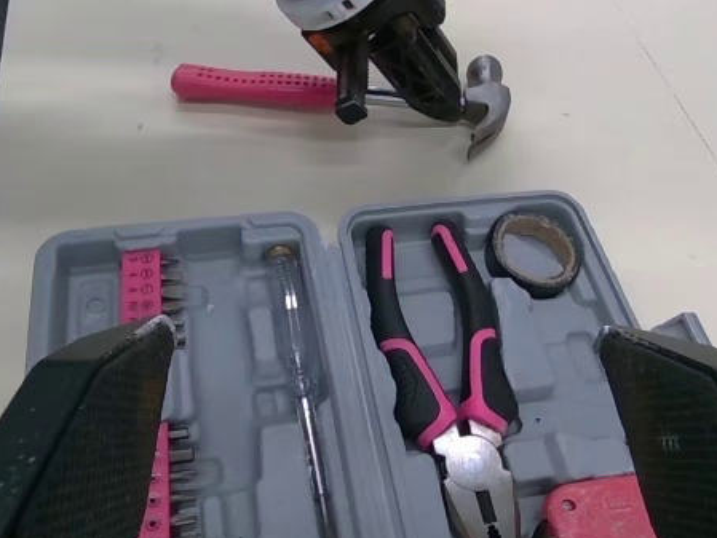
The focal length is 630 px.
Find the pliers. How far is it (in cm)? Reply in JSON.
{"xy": [463, 436], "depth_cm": 23.6}
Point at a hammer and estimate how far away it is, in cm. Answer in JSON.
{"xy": [194, 83], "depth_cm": 33.1}
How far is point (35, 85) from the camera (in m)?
0.335
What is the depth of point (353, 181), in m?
0.313
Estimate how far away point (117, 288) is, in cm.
26.6
